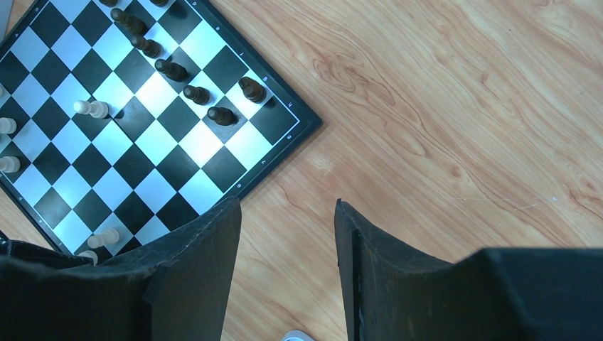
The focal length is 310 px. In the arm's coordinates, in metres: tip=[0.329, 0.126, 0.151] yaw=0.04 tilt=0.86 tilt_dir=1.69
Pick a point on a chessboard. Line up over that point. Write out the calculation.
Chessboard: pixel (129, 172)
Where the gripper would land: (308, 184)
Gap right in the image: about -0.171 m
Gap up in the image: about 0.014 m
Image right, in the arm's axes = (cos(yaw), sin(yaw)) = (cos(0.04), sin(0.04)) = (0.999, 0.040)
Image up, in the arm's axes = (-sin(yaw), cos(yaw)) = (-0.040, 0.999)
Move = gap right * image right + gap up * image up = -0.171 * (0.999, 0.040) + 0.014 * (-0.040, 0.999) = (-0.171, 0.007) m
Goal = tip + move = (0.329, 0.126) + (-0.171, 0.007) = (0.158, 0.133) m
Length of the move = sqrt((-0.171)^2 + 0.007^2) = 0.171 m
Lined up before the move (within 0.02 m)? 0.171 >= 0.02, so no
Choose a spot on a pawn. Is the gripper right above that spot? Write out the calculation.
Pawn: pixel (198, 94)
Where the gripper would land: (308, 184)
Gap right in the image: about -0.092 m
Gap up in the image: about 0.081 m
Image right, in the arm's axes = (cos(yaw), sin(yaw)) = (cos(0.04), sin(0.04)) = (0.999, 0.040)
Image up, in the arm's axes = (-sin(yaw), cos(yaw)) = (-0.040, 0.999)
Move = gap right * image right + gap up * image up = -0.092 * (0.999, 0.040) + 0.081 * (-0.040, 0.999) = (-0.095, 0.077) m
Goal = tip + move = (0.329, 0.126) + (-0.095, 0.077) = (0.234, 0.203) m
Length of the move = sqrt((-0.095)^2 + 0.077^2) = 0.122 m
Lined up (within 0.02 m)? 0.122 >= 0.02, so no
